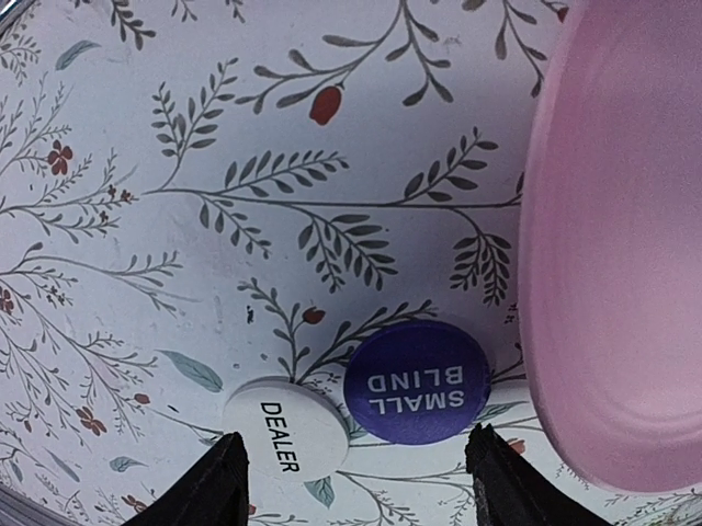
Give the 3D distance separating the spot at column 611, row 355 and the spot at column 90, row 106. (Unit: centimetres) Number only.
19.3

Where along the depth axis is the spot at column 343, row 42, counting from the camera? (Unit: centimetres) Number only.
8.9

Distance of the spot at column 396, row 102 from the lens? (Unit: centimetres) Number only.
9.2

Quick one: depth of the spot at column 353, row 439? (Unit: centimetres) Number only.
12.3

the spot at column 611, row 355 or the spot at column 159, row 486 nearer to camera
spot at column 611, row 355

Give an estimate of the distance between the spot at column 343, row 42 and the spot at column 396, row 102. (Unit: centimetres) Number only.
2.2

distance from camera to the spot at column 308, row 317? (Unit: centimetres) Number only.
11.1

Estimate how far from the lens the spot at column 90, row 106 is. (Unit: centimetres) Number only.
10.0

